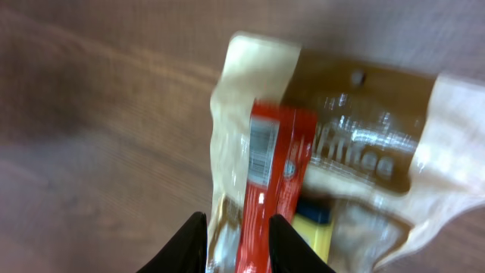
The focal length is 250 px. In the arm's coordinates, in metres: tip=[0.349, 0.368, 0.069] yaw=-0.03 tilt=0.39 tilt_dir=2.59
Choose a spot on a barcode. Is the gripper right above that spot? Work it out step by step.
Barcode: pixel (263, 136)
Spot straight below the gripper: (263, 187)
Offset right in the picture ≈ -0.001 m
Offset up in the picture ≈ 0.027 m
Picture right, in the arm's axes = (cos(yaw), sin(yaw)) = (cos(-0.03), sin(-0.03)) = (1.000, -0.030)
Picture up, in the arm's axes = (-sin(yaw), cos(yaw)) = (0.030, 1.000)
Move = offset right · picture right + offset up · picture up = -0.001 · (1.000, -0.030) + 0.027 · (0.030, 1.000) = (0.000, 0.027) m
Target = tip + move = (0.349, 0.368) + (0.000, 0.027) = (0.349, 0.395) m
Length of the move = √(0.000² + 0.027²) = 0.027 m
Lined up (within 0.02 m)? 0.027 ≥ 0.02, so no
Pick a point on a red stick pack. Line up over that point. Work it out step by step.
Red stick pack: pixel (283, 125)
Spot straight below the gripper: (263, 187)
Offset right in the picture ≈ 0.009 m
Offset up in the picture ≈ 0.033 m
Picture right, in the arm's axes = (cos(yaw), sin(yaw)) = (cos(-0.03), sin(-0.03)) = (1.000, -0.030)
Picture up, in the arm's axes = (-sin(yaw), cos(yaw)) = (0.030, 1.000)
Move = offset right · picture right + offset up · picture up = 0.009 · (1.000, -0.030) + 0.033 · (0.030, 1.000) = (0.010, 0.033) m
Target = tip + move = (0.349, 0.368) + (0.010, 0.033) = (0.359, 0.401) m
Length of the move = √(0.010² + 0.033²) = 0.034 m
Already lined up (within 0.02 m)? 0.034 ≥ 0.02, so no
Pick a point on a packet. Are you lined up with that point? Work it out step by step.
Packet: pixel (402, 117)
Spot straight below the gripper: (263, 187)
Offset right in the picture ≈ 0.062 m
Offset up in the picture ≈ 0.038 m
Picture right, in the arm's axes = (cos(yaw), sin(yaw)) = (cos(-0.03), sin(-0.03)) = (1.000, -0.030)
Picture up, in the arm's axes = (-sin(yaw), cos(yaw)) = (0.030, 1.000)
Move = offset right · picture right + offset up · picture up = 0.062 · (1.000, -0.030) + 0.038 · (0.030, 1.000) = (0.063, 0.036) m
Target = tip + move = (0.349, 0.368) + (0.063, 0.036) = (0.412, 0.404) m
Length of the move = √(0.063² + 0.036²) = 0.073 m
Lined up (within 0.02 m)? 0.073 ≥ 0.02, so no
